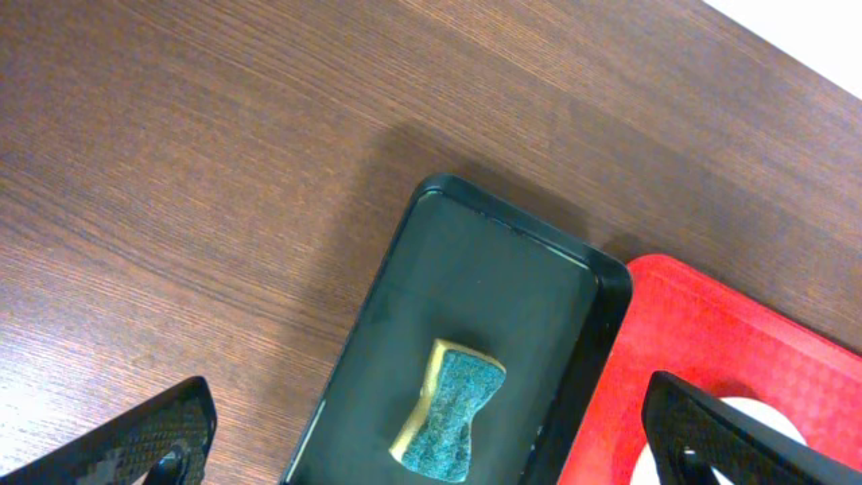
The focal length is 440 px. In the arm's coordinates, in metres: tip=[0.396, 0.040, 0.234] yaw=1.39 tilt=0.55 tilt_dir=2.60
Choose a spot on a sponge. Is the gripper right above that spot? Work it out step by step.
Sponge: at (454, 410)
Spot straight below the gripper: (365, 306)
Offset right in the picture ≈ 0.066 m
Offset up in the picture ≈ -0.075 m
Picture right, in the arm's axes = (cos(yaw), sin(yaw)) = (cos(1.39), sin(1.39)) = (0.180, 0.984)
Picture up, in the arm's axes = (-sin(yaw), cos(yaw)) = (-0.984, 0.180)
Move = offset right * picture right + offset up * picture up = 0.066 * (0.180, 0.984) + (-0.075) * (-0.984, 0.180) = (0.086, 0.051) m
New position = tip + move = (0.396, 0.040) + (0.086, 0.051) = (0.482, 0.091) m
Distance to move = sqrt(0.086^2 + 0.051^2) = 0.100 m
Lined up (within 0.02 m)? 0.100 >= 0.02, so no
